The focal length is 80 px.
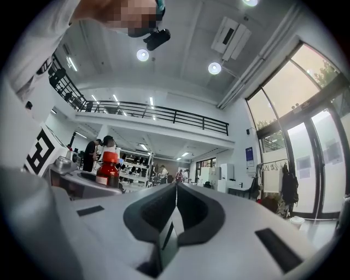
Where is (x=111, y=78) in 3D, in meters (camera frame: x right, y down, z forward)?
(-4.095, -4.014, 3.582)

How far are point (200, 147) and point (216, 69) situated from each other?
12.585 ft

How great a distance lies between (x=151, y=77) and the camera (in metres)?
3.87

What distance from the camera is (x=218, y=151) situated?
410.0cm

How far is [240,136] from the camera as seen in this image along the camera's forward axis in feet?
9.35

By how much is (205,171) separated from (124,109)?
233.11 inches

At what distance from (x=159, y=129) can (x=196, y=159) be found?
15.419ft

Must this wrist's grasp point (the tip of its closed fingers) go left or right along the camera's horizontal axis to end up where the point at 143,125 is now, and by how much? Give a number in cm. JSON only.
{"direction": "left", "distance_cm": 122.1}

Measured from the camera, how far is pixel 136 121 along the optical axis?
280.0 cm

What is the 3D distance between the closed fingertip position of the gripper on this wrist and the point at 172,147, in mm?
4835

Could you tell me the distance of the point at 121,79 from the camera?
12.053 ft

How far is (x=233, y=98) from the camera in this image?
340.8 cm

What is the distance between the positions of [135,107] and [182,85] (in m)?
2.73

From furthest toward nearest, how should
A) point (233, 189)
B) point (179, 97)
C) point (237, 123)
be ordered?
point (179, 97) → point (237, 123) → point (233, 189)

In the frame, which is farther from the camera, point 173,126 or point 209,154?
point 209,154

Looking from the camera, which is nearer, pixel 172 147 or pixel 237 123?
pixel 237 123

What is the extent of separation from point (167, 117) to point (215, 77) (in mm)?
3275

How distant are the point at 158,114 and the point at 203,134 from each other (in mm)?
2045

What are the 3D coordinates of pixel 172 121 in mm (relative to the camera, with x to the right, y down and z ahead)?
(-179, -887, 3418)

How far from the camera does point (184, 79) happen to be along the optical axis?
3.85m

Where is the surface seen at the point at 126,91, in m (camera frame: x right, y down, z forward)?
(-3.229, -3.250, 4.249)

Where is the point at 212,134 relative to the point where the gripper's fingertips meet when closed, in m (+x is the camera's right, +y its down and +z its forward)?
(1.392, -0.358, 2.975)

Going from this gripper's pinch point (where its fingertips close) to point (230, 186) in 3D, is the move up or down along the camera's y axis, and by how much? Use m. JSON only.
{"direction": "down", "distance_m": 1.644}

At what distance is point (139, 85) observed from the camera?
3751mm

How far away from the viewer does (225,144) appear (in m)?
3.12

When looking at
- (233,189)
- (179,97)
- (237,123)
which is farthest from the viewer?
(179,97)
